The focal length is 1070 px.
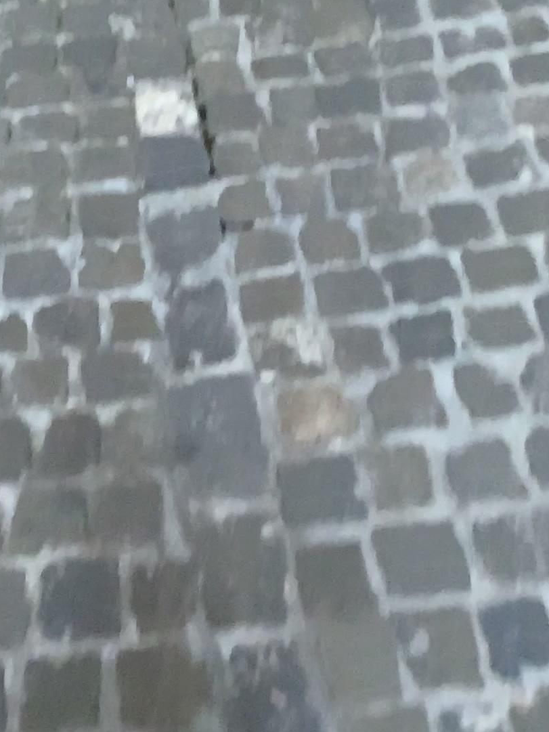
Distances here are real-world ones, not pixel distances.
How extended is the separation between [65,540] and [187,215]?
57 cm

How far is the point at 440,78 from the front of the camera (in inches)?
71.4

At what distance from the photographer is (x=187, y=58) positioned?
1.88 meters

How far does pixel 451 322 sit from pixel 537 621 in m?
0.44

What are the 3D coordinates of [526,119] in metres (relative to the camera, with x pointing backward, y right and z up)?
(-1.74, 0.41, 0.40)

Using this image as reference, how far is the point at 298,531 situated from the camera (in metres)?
1.31

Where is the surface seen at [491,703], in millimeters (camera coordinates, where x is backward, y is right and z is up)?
(-1174, 229, -357)

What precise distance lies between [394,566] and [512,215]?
1.98 ft

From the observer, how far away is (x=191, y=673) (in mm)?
1206

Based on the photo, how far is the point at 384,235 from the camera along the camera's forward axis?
5.24 ft

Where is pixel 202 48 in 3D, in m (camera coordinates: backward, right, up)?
(-1.90, -0.13, 0.57)

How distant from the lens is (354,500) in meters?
1.34

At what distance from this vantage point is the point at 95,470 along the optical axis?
4.47 feet

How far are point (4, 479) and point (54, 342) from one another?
23 cm

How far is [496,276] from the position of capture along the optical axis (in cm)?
154

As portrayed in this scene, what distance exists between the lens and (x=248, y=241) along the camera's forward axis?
1602 millimetres
